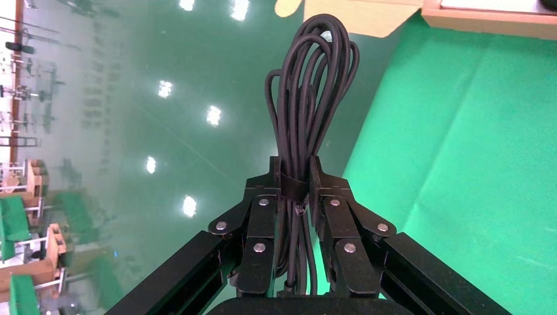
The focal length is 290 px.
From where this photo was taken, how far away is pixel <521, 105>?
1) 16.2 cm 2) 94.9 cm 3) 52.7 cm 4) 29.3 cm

4

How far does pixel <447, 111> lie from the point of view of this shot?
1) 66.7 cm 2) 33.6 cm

2

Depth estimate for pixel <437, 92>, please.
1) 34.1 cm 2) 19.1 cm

1

